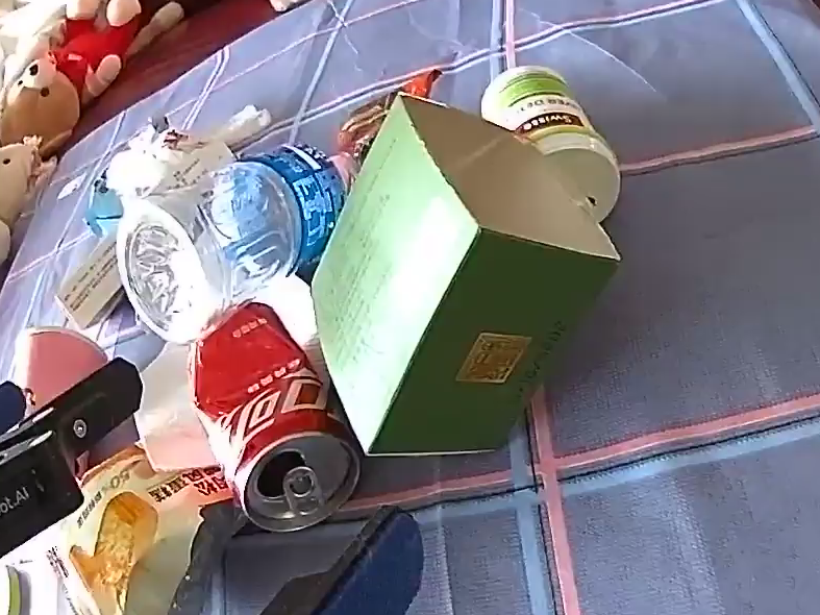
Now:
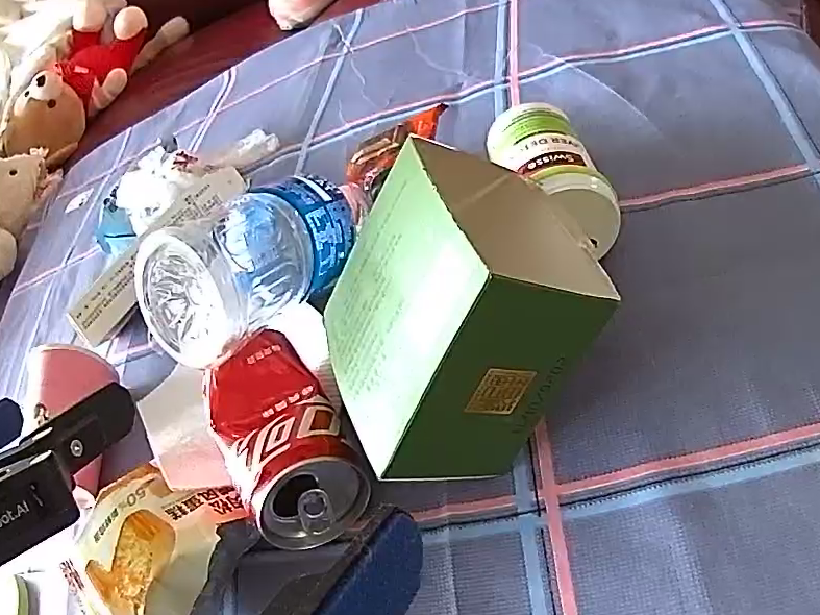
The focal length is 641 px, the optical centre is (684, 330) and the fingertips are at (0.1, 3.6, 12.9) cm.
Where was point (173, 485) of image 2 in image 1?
[158, 466]
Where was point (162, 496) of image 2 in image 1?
[146, 478]
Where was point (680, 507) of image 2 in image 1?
[685, 480]
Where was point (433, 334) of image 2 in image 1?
[421, 296]
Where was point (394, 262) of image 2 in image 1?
[381, 224]
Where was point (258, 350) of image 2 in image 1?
[244, 324]
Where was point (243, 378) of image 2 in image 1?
[228, 353]
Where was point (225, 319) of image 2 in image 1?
[209, 292]
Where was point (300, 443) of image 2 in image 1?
[285, 418]
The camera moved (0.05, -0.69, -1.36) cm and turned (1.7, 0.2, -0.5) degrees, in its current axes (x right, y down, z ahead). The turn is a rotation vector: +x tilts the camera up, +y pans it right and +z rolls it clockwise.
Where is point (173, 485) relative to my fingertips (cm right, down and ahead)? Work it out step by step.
Same point in image 1: (158, 466)
Lens distortion: too large to triangulate
Depth: about 21.5 cm
Right of the camera: about -23.1 cm
Down from the camera: about 7.0 cm
From the fingertips = (right, down, depth) - fingertips = (-23.1, 7.0, 21.5) - (0.1, 3.6, 12.9) = (-23.2, 3.4, 8.6) cm
Between the fingers? no
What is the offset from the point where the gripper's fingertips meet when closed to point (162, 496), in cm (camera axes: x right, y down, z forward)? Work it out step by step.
Same point in image 1: (146, 478)
Lens distortion: too large to triangulate
Depth: about 21.1 cm
Right of the camera: about -23.7 cm
Down from the camera: about 7.5 cm
From the fingertips = (right, down, depth) - fingertips = (-23.7, 7.5, 21.1) - (0.1, 3.6, 12.9) = (-23.8, 3.9, 8.2) cm
Between the fingers? no
